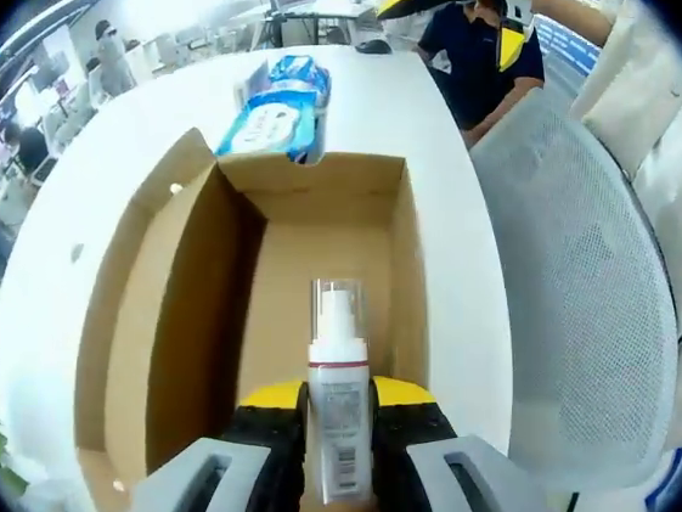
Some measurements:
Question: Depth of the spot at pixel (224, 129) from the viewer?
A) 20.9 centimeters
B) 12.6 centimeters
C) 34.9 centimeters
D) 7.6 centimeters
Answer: C

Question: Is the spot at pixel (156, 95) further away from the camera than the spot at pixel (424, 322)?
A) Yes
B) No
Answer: A

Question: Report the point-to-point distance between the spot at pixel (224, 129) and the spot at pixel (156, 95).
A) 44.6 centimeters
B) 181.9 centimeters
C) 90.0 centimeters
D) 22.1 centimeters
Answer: A

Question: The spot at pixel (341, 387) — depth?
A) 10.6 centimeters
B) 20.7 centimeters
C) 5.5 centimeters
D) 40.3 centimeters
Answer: A

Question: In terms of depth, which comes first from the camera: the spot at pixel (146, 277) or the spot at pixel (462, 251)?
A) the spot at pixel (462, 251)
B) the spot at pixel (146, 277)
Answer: B

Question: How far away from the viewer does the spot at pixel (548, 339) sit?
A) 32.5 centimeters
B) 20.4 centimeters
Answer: B

